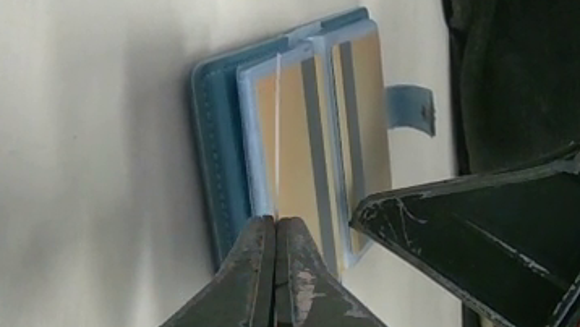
- Of pixel (106, 128) and pixel (316, 4), which has the smaller depth?
- Pixel (106, 128)
- Which of pixel (38, 204) or pixel (141, 144) is the shorter distance from the camera?
- Pixel (38, 204)
- Tell me the distance between the camera and pixel (279, 49).
- 228 mm
